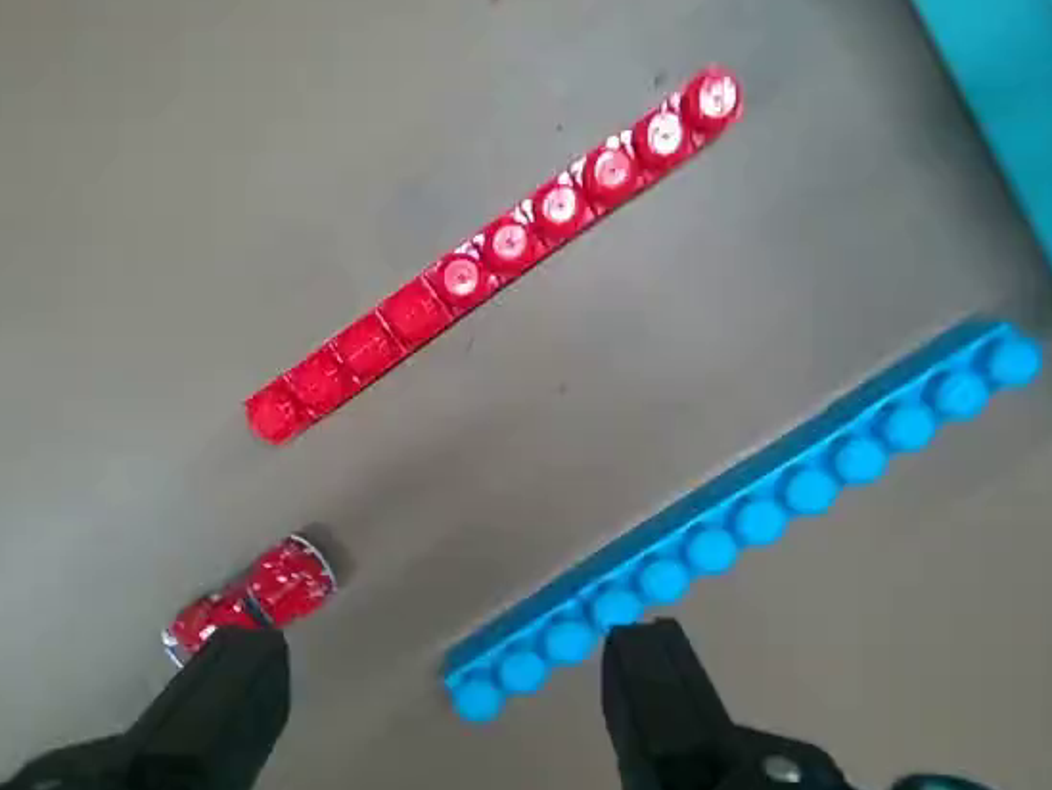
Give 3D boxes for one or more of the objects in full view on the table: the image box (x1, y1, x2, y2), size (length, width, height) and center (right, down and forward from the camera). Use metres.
1. blue plastic brick strip: [443, 320, 1042, 721], [0.373, 0.042, 0.055], [0.114, 0.071, 0.438] m
2. red cylindrical object: [245, 537, 335, 627], [0.043, 0.043, 0.034], [-0.141, 0.109, 0.444] m

